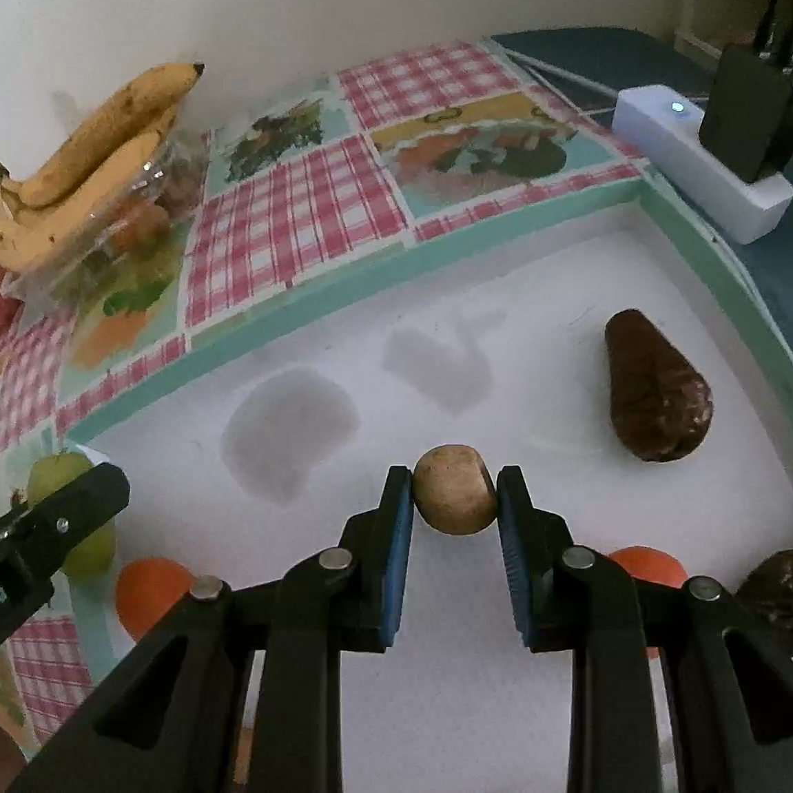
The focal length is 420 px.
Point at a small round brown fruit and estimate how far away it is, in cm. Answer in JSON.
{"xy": [454, 499], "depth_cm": 10.7}
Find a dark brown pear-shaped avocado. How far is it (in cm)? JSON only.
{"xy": [656, 397], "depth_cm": 11.5}
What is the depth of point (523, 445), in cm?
14.3
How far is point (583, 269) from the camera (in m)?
0.169
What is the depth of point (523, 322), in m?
0.163
